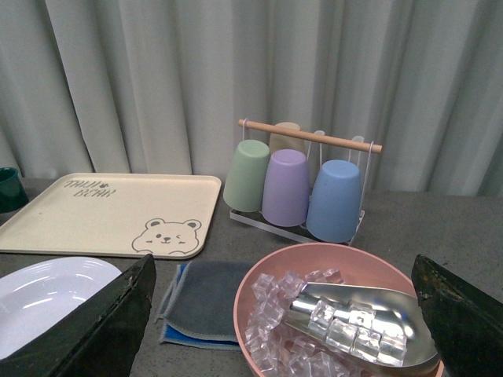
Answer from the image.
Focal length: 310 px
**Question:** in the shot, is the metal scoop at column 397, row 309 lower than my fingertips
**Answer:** yes

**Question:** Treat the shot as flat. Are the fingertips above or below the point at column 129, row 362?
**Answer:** above

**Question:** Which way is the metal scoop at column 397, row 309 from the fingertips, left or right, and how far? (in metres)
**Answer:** right: 0.136

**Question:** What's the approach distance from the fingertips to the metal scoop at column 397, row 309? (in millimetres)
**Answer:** 134

